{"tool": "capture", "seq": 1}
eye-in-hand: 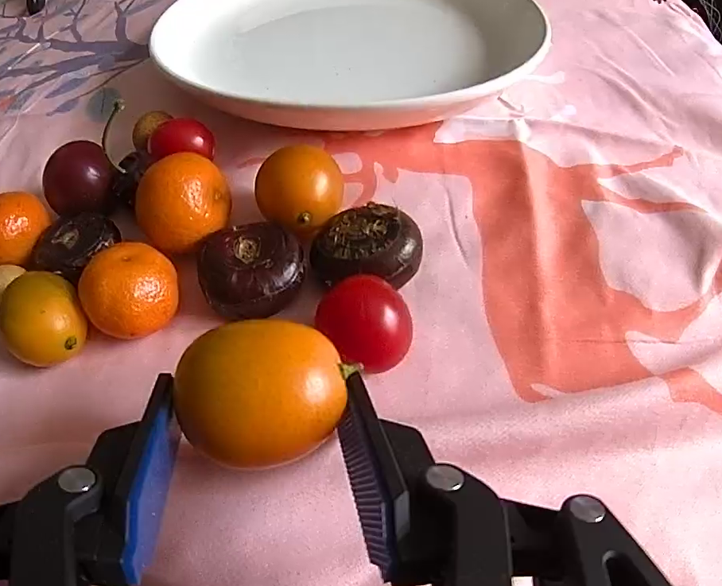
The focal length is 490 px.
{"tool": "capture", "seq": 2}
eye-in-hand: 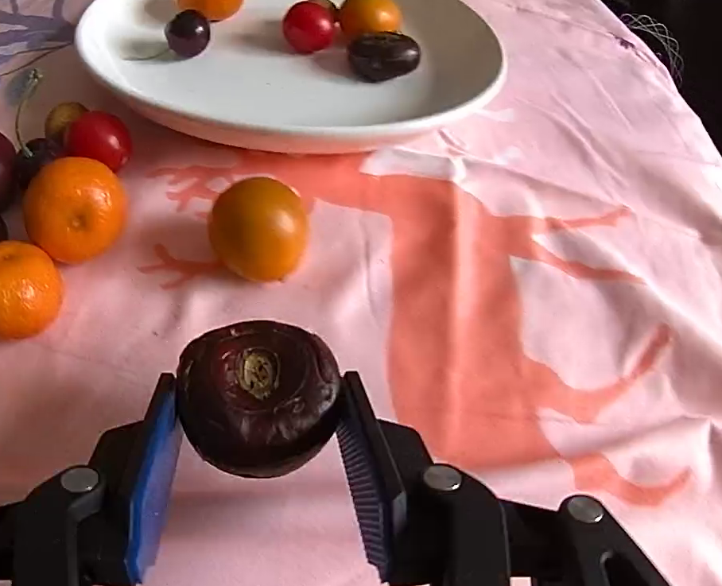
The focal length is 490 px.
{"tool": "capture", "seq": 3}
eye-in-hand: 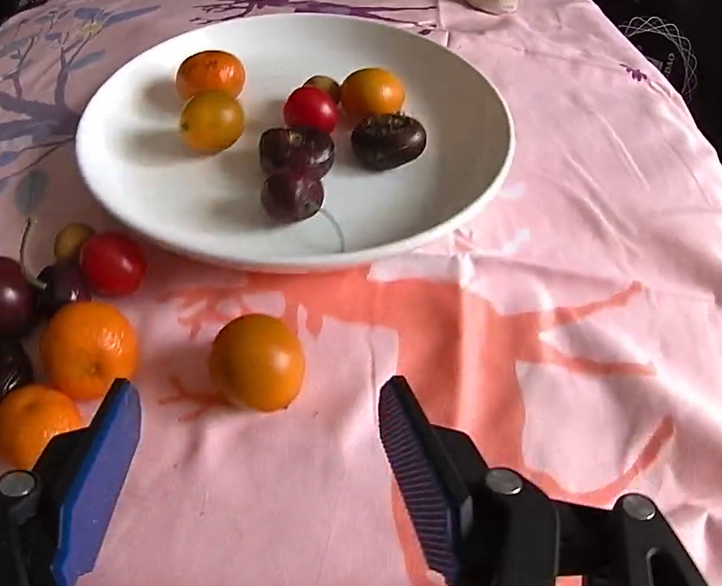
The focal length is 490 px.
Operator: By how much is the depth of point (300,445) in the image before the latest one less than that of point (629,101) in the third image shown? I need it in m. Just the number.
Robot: 0.243
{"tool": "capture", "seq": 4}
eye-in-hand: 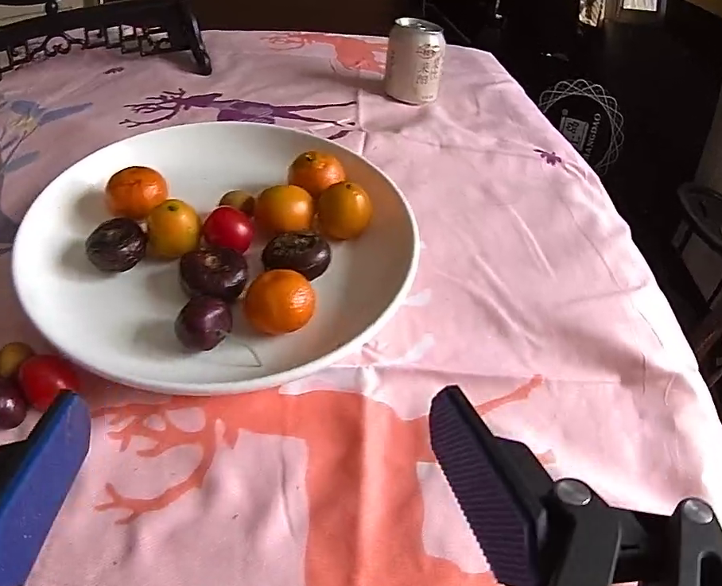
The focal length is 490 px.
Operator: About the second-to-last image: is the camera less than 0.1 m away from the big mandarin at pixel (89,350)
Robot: no
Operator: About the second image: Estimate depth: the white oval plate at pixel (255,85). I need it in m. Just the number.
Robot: 0.243
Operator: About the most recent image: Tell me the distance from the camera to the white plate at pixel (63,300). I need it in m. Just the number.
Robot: 0.248
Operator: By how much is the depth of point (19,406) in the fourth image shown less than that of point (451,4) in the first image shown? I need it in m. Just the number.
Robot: 0.123
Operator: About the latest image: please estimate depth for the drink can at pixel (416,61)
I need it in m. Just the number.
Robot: 0.489
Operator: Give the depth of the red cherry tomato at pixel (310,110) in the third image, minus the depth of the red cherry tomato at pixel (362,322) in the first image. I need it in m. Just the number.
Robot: 0.111
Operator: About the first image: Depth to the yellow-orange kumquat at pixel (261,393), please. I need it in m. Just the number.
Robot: 0.098
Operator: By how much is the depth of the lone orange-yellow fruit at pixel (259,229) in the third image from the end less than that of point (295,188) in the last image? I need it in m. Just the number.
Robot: 0.151
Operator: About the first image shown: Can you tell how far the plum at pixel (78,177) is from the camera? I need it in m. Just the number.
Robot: 0.191
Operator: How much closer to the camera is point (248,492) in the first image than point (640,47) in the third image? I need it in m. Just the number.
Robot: 0.872
